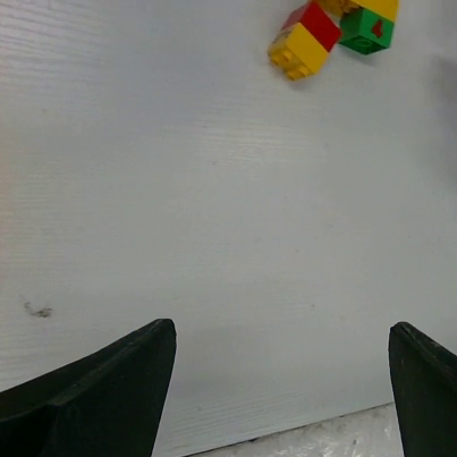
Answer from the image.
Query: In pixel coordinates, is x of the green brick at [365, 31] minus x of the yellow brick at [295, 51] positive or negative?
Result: positive
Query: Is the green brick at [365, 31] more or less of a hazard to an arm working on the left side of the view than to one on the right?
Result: less
